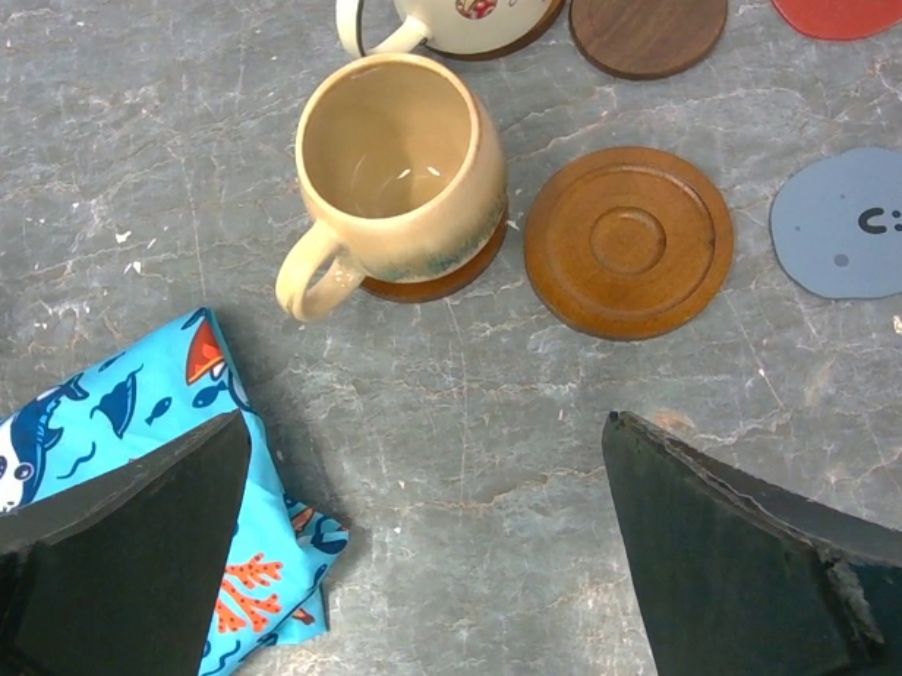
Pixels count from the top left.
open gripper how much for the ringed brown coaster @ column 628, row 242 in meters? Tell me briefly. The ringed brown coaster @ column 628, row 242 is approximately 0.108 m in width.
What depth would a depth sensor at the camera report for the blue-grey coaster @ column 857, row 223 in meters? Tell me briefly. The z-distance from the camera to the blue-grey coaster @ column 857, row 223 is 0.328 m.
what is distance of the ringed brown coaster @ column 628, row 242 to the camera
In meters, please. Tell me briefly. The ringed brown coaster @ column 628, row 242 appears at a camera distance of 0.343 m.
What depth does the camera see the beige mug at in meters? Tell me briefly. In camera coordinates, the beige mug has a depth of 0.354 m.
